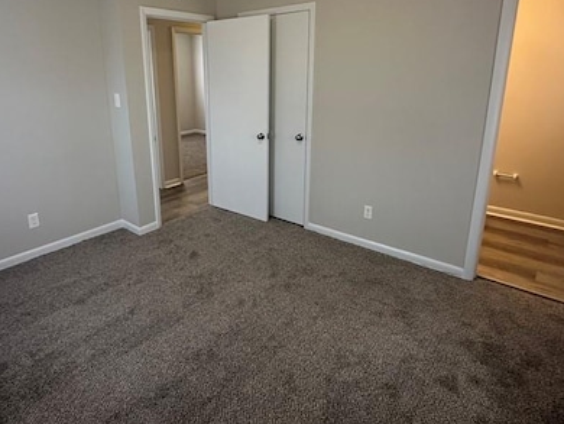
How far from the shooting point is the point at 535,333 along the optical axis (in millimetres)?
2377

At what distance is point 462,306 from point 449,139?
42.9 inches

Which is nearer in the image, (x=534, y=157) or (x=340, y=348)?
(x=340, y=348)

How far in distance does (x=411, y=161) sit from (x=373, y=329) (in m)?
1.24

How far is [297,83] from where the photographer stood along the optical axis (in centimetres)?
317

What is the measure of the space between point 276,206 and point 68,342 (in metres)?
2.20

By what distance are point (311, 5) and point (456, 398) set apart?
2.73m

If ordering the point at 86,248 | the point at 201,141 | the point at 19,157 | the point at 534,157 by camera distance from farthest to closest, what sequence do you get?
the point at 201,141, the point at 534,157, the point at 86,248, the point at 19,157

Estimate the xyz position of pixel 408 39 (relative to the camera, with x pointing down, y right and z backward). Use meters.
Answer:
(-1.22, 0.87, -2.55)

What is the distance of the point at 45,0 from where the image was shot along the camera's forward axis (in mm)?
2423

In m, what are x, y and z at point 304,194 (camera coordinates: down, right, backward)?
(-0.19, 0.19, -3.50)

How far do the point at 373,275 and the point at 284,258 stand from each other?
684mm

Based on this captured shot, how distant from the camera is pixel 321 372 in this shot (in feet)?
6.61

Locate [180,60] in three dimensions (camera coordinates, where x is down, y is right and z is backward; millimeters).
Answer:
(-3379, -2277, -7579)

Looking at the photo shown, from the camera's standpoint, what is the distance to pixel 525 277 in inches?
117

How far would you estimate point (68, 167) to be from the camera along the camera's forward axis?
2.95 metres

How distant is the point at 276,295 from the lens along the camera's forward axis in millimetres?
2592

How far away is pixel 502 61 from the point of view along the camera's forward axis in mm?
2304

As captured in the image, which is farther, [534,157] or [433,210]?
[534,157]

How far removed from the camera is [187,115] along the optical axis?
803cm

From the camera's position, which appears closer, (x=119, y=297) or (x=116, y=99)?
(x=119, y=297)

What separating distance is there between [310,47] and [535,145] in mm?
2351

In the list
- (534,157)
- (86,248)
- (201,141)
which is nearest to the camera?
(86,248)
